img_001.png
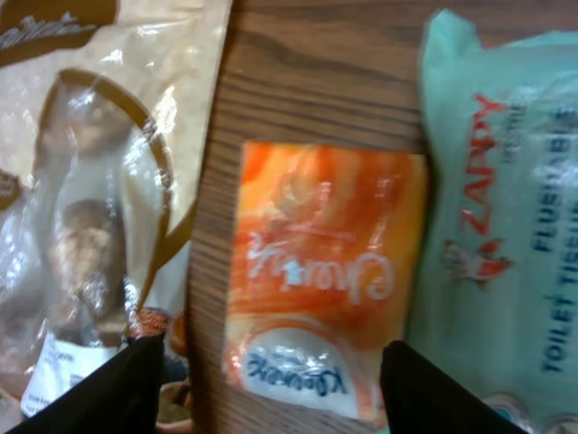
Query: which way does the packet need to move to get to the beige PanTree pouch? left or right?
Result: Left.
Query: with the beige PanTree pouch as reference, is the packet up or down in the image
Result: Down.
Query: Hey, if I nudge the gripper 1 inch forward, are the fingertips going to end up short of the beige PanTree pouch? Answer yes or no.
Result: Yes.
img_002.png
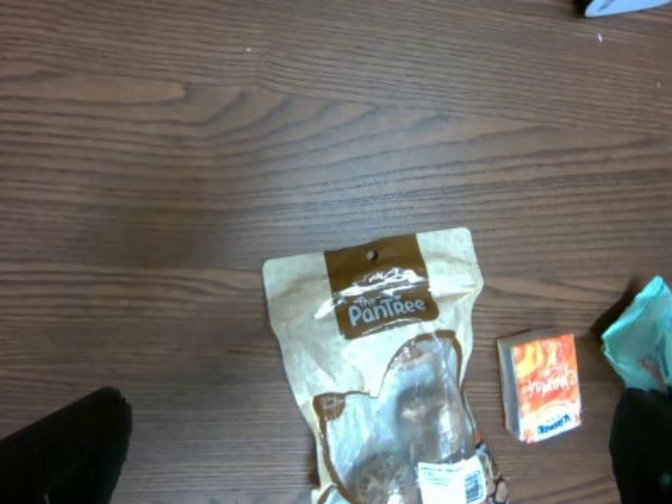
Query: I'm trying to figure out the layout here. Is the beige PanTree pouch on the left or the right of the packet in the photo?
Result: Left.
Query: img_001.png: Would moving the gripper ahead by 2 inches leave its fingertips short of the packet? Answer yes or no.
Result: No.
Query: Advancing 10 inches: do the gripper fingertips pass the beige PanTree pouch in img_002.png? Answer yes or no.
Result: Yes.
